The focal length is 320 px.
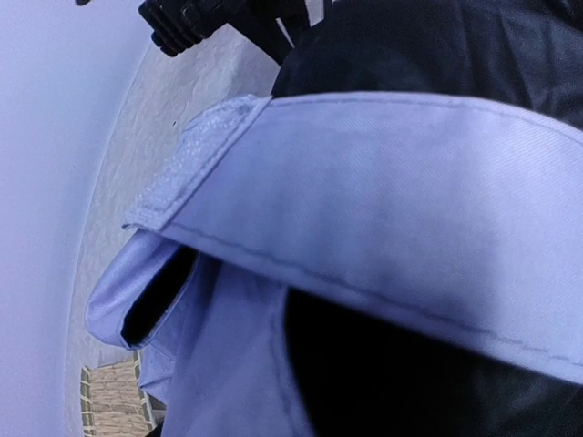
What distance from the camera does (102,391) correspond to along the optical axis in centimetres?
23.3

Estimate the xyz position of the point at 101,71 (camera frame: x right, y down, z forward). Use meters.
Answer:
(-0.322, -0.249, 0.438)

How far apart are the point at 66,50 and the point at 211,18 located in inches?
19.25

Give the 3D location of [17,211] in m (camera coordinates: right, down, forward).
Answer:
(-0.399, -0.011, 0.348)

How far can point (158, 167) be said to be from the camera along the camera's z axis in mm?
302

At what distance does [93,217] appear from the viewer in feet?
1.275

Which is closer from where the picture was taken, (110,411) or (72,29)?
(110,411)

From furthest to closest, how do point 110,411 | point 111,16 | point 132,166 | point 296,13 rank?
point 111,16 → point 132,166 → point 110,411 → point 296,13

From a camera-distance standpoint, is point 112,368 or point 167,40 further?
point 112,368

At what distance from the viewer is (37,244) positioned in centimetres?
37.4

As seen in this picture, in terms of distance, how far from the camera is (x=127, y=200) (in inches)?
12.89

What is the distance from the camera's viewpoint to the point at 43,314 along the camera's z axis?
37.5 cm

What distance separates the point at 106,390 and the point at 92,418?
0.155 feet

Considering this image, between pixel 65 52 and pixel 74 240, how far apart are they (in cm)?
30.7

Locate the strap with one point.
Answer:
(364, 200)

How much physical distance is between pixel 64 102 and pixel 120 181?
20.4 centimetres

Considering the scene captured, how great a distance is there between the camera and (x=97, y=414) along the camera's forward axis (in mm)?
230

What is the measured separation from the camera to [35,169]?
36.7cm
